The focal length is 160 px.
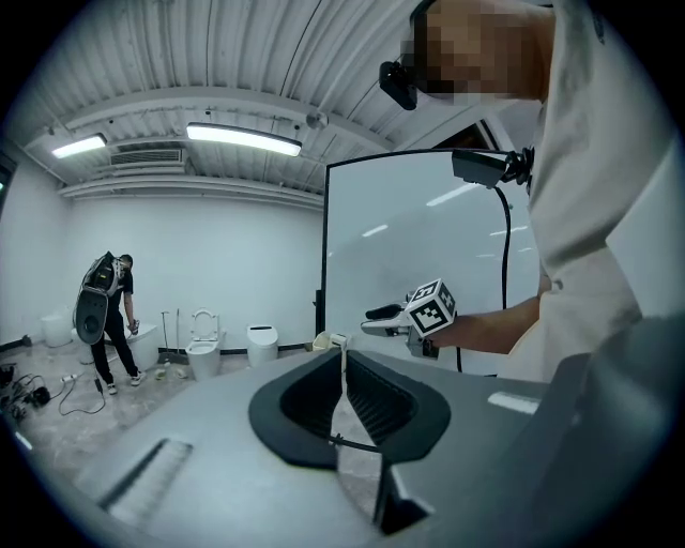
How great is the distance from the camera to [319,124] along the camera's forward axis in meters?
1.10

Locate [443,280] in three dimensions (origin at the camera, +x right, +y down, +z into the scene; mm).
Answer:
(344, 29, 494)

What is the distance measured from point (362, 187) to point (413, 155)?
10.23 inches

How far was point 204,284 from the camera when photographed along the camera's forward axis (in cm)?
203.1

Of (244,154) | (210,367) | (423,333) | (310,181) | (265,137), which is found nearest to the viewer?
(423,333)

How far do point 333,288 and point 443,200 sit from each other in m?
0.53

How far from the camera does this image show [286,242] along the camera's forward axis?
2.74m

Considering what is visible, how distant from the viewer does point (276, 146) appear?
134.2cm

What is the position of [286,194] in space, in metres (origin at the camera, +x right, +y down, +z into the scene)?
(-0.884, -1.249, 2.360)

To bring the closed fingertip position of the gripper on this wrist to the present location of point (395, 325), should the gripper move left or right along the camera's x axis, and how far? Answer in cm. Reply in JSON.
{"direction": "right", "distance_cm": 10.3}

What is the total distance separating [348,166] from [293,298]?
2447mm

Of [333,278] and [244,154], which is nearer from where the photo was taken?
[333,278]

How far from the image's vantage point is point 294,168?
2224 millimetres

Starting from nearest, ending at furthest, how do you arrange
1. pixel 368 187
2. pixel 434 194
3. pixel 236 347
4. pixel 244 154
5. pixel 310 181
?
pixel 434 194 → pixel 368 187 → pixel 244 154 → pixel 236 347 → pixel 310 181

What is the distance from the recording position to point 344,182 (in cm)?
64.3

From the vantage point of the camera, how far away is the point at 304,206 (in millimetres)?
2808

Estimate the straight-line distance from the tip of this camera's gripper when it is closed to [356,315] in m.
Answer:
0.49

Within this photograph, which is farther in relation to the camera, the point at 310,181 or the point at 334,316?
the point at 310,181

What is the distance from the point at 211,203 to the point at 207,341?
6.924ft

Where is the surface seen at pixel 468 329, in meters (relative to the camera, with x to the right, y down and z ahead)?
(0.249, 0.112, 0.261)

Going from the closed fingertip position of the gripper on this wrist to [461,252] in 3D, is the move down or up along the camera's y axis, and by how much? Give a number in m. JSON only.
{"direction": "up", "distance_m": 0.123}

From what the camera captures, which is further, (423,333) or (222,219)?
(222,219)

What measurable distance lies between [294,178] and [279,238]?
3.491 ft

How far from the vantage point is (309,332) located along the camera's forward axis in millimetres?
2801

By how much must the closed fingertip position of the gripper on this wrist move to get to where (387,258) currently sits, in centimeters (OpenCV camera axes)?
(15.7, -10.3, 45.4)

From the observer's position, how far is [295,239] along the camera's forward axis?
2.84 metres

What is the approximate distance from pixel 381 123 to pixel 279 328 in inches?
126.96
